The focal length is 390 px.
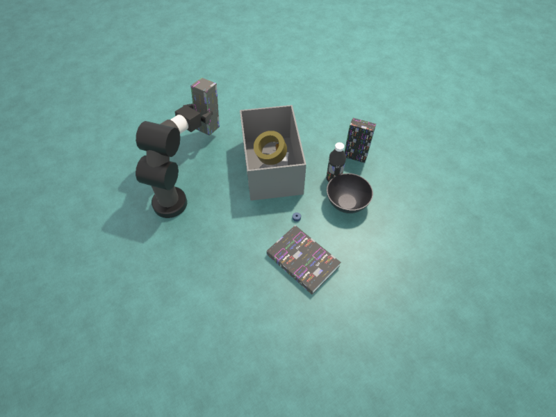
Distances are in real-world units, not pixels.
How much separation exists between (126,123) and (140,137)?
0.549 m

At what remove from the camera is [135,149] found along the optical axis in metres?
1.585

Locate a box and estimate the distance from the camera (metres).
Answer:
(359,140), 1.451 metres

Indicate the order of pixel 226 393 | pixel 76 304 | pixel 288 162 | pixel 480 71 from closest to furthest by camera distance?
1. pixel 226 393
2. pixel 76 304
3. pixel 288 162
4. pixel 480 71

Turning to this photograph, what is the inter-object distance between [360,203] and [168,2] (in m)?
1.681

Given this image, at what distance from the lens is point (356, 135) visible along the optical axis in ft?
4.724

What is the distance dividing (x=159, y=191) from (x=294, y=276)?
53.0cm

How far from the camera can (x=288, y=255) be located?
128.0 cm

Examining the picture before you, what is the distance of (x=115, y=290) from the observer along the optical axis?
1.244 m

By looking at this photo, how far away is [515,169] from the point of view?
151.6cm

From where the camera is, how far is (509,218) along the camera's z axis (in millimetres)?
1389

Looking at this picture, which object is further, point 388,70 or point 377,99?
point 388,70

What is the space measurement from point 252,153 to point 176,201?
369 mm

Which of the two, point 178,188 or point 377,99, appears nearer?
point 178,188

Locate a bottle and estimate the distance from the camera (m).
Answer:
(336, 162), 1.378 m

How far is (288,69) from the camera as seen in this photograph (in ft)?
6.132

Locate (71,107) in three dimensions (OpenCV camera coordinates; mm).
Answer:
(-915, -449, 1727)

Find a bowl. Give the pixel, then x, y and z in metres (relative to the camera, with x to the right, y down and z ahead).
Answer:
[349, 192], at (0.268, -0.058, 1.448)

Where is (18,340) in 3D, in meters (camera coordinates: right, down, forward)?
(-0.772, 0.391, 1.157)

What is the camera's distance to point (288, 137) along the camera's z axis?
1612 mm
